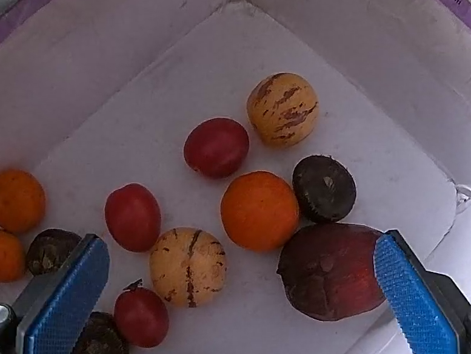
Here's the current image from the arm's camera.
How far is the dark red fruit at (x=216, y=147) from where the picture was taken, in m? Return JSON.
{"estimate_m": 0.213}
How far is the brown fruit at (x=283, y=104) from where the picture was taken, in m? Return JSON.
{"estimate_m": 0.207}
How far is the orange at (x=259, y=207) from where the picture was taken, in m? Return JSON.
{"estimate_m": 0.193}
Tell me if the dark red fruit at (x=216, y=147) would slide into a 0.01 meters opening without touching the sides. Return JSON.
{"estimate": false}
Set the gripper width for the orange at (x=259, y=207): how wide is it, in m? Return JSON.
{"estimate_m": 0.042}
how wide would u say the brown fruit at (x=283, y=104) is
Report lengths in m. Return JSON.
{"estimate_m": 0.041}
